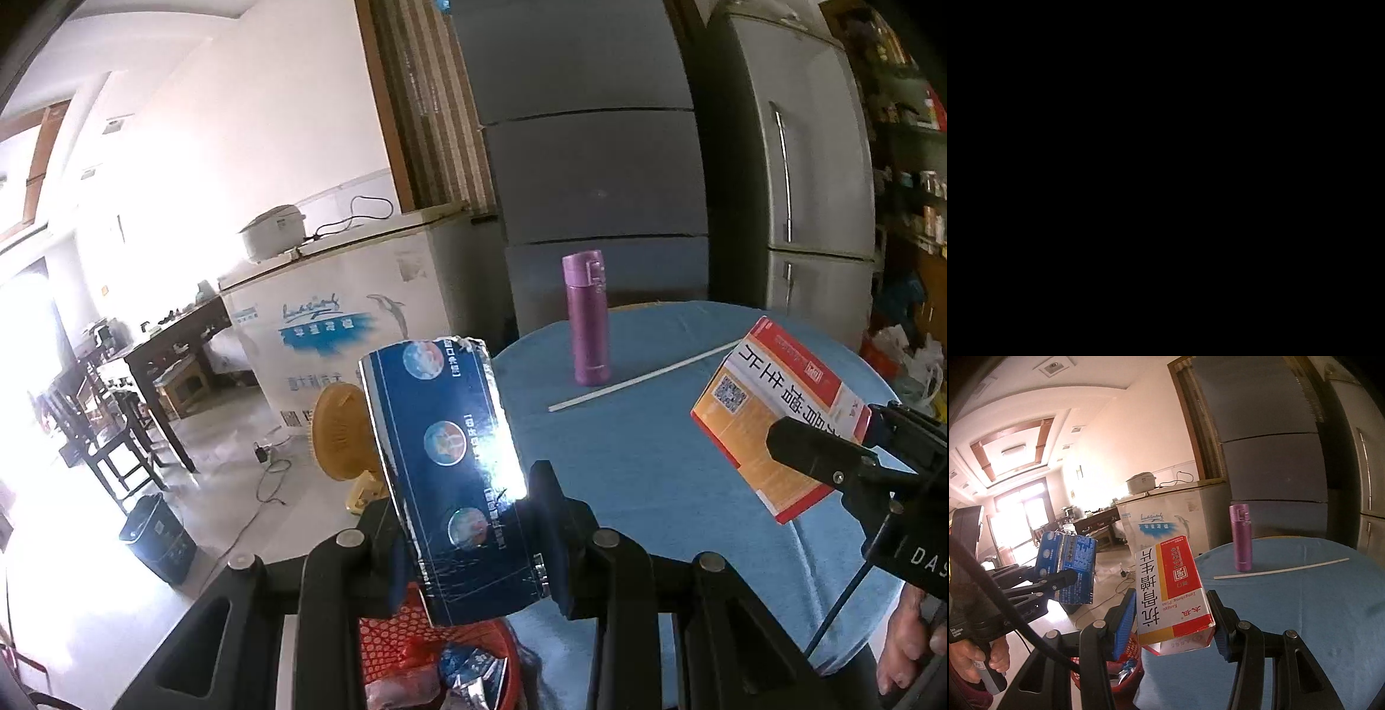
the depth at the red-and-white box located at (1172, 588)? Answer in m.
0.11
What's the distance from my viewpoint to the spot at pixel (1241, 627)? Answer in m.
0.07
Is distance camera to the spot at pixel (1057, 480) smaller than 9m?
yes
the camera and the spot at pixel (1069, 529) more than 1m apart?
yes
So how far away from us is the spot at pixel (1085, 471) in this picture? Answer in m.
3.33
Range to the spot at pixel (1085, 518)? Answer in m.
2.13
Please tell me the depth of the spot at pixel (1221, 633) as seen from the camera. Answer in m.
0.08
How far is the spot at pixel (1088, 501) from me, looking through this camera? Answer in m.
3.68
